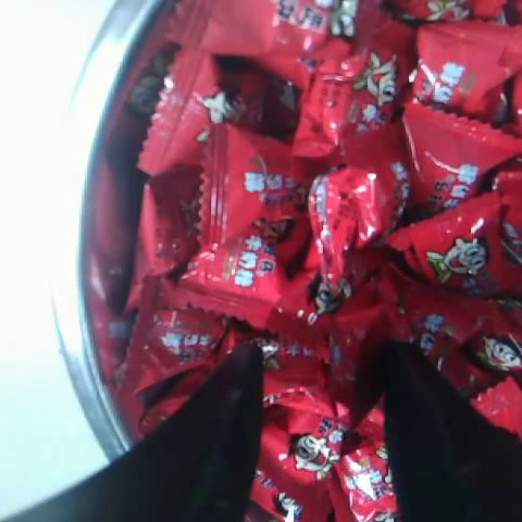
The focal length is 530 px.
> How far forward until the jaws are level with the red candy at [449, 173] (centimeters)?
2.3cm.
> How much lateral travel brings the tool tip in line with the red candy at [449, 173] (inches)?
1.2in right.
